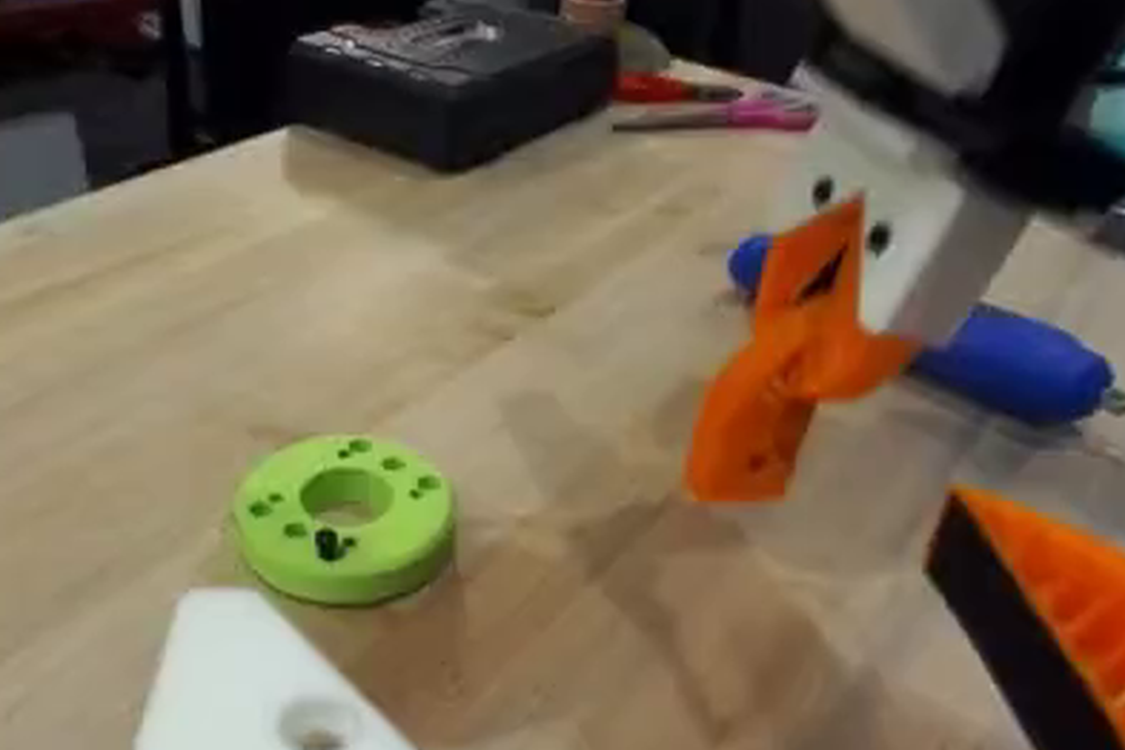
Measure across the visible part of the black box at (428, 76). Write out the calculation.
Physical size ≈ 23.5 cm
Edges: (293, 42), (584, 115)
Apparent size = √((584 − 293)² + (115 − 42)²) = 300 px
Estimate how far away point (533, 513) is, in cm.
45.2
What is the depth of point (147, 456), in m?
0.469
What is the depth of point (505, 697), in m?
0.371
